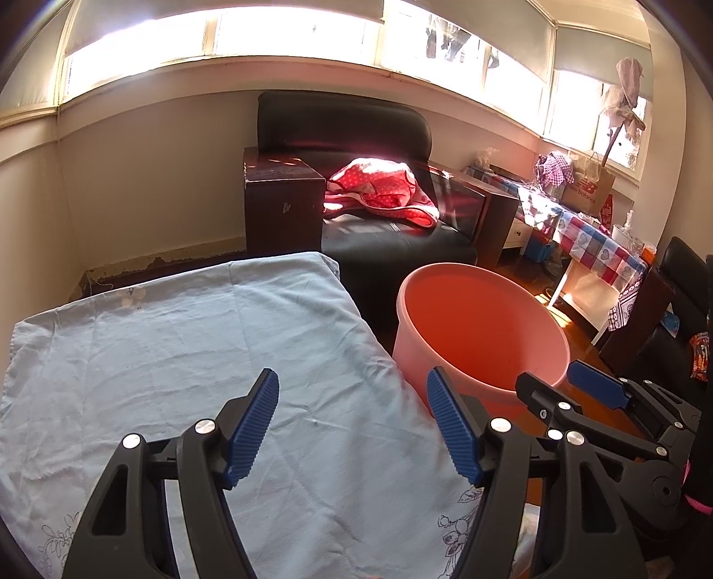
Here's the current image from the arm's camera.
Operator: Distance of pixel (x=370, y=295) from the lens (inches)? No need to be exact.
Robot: About 31 inches from the camera.
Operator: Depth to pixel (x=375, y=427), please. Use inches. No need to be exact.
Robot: Roughly 8 inches from the viewpoint.
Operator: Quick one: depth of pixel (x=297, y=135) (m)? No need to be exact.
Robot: That's 0.91 meters.
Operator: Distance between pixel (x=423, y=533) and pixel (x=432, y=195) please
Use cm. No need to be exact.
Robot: The distance is about 112 centimeters.
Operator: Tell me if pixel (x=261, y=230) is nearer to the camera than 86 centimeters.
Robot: yes
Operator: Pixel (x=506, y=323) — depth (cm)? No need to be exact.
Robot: 36 centimeters.
